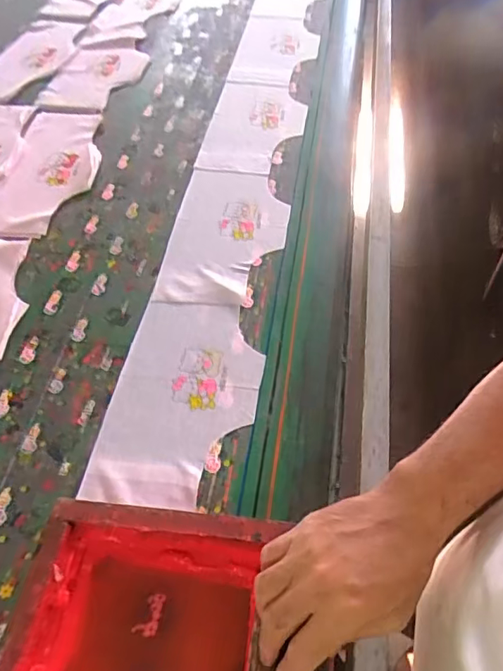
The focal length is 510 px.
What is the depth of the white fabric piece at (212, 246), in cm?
74.9
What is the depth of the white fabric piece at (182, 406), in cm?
59.0
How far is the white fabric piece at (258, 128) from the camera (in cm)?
90.9
